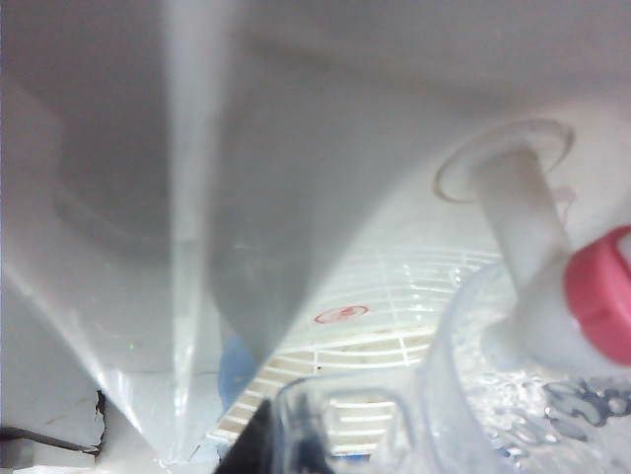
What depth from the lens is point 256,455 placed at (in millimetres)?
79

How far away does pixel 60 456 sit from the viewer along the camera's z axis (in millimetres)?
431
